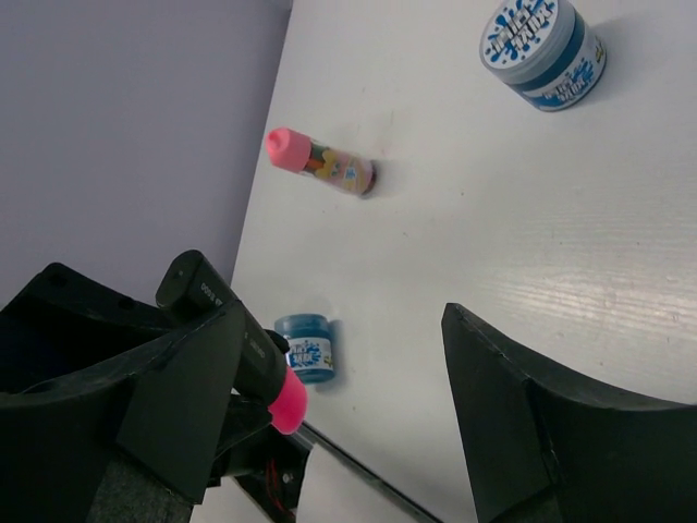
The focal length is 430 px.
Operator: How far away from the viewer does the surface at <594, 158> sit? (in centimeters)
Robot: Its depth is about 30.8 centimeters.
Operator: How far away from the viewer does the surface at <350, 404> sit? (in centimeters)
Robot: Its depth is about 46.4 centimeters.
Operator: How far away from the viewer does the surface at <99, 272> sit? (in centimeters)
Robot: Its depth is about 69.3 centimeters.
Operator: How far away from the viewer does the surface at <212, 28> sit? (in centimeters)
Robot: Its depth is about 78.1 centimeters.
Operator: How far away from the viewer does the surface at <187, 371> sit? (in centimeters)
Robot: Its depth is about 10.3 centimeters.
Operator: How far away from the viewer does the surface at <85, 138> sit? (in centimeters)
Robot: Its depth is about 67.1 centimeters.
